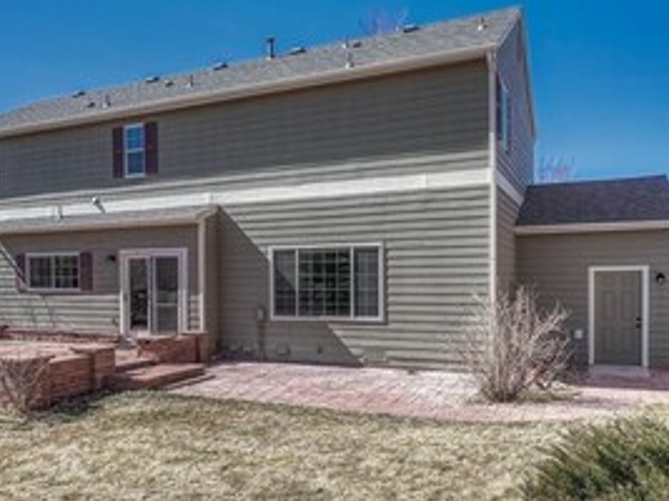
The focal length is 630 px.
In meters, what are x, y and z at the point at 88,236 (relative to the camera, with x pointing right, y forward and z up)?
(-5.96, 14.39, 0.34)

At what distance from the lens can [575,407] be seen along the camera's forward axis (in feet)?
30.2

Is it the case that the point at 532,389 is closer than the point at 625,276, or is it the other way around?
the point at 532,389

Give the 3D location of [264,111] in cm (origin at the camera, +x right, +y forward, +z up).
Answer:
(-161, 1359, 297)

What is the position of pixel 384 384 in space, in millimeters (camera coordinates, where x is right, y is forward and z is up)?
(750, 10696, -2263)

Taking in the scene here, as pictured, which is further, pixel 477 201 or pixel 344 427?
pixel 477 201

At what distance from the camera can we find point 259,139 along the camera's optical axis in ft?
44.6

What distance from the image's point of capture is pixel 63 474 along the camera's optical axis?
5.47 meters

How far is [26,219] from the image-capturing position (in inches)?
614

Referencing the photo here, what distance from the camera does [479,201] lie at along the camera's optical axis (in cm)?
1191

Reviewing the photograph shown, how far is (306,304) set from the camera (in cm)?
1298

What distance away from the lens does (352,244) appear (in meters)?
12.7

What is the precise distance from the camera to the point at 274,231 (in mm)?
13279

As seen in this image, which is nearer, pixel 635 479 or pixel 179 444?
pixel 635 479

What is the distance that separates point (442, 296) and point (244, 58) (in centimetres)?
921

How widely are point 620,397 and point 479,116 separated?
17.3ft

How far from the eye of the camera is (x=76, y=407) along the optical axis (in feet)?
27.0

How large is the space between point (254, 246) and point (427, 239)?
3631 millimetres

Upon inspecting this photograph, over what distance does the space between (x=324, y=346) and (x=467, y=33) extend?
7047 mm

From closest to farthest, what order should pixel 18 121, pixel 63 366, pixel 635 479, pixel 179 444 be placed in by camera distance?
pixel 635 479, pixel 179 444, pixel 63 366, pixel 18 121

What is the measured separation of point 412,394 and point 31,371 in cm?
563

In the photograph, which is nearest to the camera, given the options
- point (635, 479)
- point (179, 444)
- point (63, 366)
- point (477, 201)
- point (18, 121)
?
point (635, 479)

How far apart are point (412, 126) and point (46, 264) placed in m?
9.38
